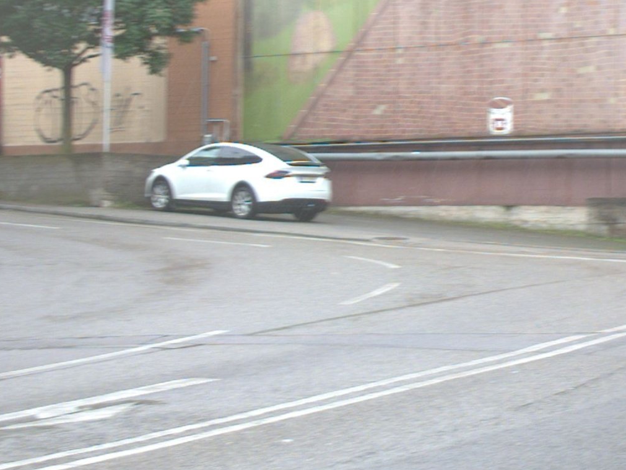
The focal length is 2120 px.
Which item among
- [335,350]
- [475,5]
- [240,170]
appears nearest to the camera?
[335,350]

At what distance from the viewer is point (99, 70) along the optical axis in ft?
195

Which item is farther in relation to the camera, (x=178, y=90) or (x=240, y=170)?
(x=178, y=90)

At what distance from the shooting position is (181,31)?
57614mm

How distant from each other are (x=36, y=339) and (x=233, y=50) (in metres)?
39.1

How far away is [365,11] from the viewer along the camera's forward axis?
5406 cm

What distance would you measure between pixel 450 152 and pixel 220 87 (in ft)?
25.7

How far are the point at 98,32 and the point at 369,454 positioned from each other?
135 ft

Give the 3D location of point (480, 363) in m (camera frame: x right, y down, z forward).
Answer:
(1.19, 0.90, 15.05)

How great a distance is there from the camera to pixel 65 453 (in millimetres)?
11099

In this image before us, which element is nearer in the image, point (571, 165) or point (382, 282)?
point (382, 282)

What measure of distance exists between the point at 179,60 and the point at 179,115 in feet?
17.6

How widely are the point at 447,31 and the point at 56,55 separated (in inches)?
382

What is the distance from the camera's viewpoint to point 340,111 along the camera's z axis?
2148 inches

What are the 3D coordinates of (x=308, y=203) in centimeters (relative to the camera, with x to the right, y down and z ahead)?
(-10, -68, 4656)

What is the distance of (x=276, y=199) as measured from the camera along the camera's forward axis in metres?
46.3

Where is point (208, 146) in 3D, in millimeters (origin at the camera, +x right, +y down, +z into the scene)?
(-2365, -1986, 48099)

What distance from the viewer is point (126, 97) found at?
58.8 meters

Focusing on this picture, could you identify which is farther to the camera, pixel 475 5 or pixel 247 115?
pixel 247 115

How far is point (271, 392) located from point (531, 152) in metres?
37.7

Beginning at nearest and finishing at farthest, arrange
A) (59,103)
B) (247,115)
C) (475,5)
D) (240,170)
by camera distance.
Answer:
1. (240,170)
2. (475,5)
3. (247,115)
4. (59,103)

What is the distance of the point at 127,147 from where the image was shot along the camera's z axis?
49.8 meters

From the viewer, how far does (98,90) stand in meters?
59.5
